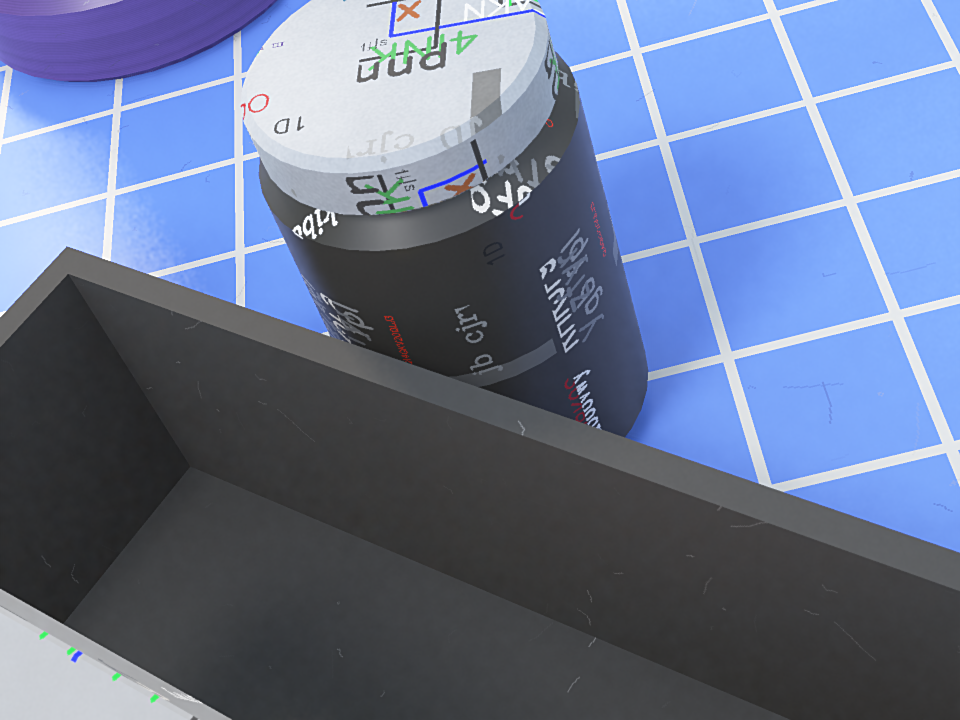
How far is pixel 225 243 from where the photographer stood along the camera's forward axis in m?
0.457

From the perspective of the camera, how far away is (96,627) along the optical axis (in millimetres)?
373

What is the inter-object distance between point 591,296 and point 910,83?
0.148 metres

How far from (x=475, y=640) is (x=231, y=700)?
0.185 feet

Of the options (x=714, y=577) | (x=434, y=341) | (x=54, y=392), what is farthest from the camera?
(x=54, y=392)

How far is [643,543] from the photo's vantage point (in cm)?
29.2

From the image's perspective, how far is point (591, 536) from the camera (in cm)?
30.2

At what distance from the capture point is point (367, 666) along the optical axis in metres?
0.348

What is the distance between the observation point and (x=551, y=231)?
314mm

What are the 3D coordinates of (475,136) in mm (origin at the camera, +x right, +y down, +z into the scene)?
(-1, -41, 291)

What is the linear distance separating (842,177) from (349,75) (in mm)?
161

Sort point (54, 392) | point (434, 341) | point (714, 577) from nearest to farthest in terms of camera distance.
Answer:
point (714, 577) < point (434, 341) < point (54, 392)

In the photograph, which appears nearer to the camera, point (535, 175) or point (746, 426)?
point (535, 175)

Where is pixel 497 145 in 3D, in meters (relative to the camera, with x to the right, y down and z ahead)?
(0.003, -0.040, 0.295)

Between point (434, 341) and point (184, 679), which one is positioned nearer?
point (434, 341)

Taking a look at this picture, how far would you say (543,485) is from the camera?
297 mm

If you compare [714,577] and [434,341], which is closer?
[714,577]

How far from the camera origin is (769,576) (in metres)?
0.275

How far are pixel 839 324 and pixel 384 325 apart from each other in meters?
0.123

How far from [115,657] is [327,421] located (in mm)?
78

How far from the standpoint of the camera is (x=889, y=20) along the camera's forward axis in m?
0.450

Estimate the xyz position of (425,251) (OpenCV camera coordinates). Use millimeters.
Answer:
(-10, -21, 303)

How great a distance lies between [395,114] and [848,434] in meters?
0.135
